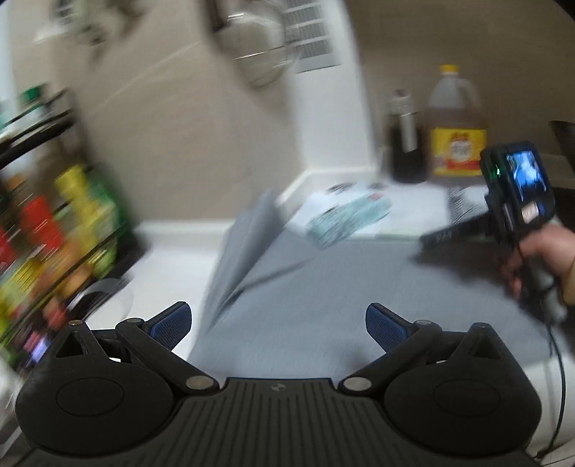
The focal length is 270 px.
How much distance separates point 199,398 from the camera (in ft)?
0.170

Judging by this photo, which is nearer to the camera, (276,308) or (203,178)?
(276,308)

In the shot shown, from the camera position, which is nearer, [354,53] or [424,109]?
[354,53]

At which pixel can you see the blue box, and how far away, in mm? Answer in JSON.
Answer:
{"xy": [348, 217], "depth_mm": 407}

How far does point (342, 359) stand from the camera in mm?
218

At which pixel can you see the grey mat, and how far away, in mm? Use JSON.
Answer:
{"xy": [324, 287], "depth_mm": 317}

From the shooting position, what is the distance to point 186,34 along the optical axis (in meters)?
0.269

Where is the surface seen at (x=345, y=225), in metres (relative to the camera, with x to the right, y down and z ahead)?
(0.090, -0.013, 0.407)

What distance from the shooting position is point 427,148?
48.1 cm

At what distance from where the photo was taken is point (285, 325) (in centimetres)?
27.1

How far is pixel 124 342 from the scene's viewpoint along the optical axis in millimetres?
74

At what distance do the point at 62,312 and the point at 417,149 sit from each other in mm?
745

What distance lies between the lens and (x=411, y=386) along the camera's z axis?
55 mm

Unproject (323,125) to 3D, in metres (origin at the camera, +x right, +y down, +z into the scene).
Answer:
(0.072, -0.215, 0.502)

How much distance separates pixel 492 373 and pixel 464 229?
0.773 ft

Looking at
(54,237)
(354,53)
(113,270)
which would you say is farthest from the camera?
(113,270)

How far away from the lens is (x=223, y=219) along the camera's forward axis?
16.86 inches

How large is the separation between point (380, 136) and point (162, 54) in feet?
1.520

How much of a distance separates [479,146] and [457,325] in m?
0.396
